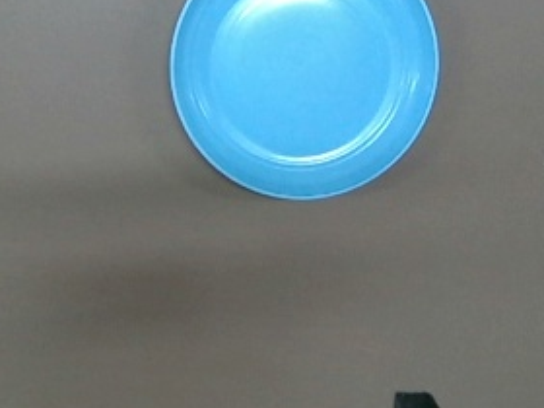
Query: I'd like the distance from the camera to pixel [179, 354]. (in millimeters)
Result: Approximately 614 mm.
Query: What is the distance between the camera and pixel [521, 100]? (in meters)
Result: Approximately 0.595 m.
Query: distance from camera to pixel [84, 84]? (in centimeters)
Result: Approximately 55.4 cm.
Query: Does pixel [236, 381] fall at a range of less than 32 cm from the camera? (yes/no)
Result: No.
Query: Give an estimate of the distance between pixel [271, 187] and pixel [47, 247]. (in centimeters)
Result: Approximately 18.0 cm.
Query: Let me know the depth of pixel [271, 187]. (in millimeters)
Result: Approximately 569 mm.
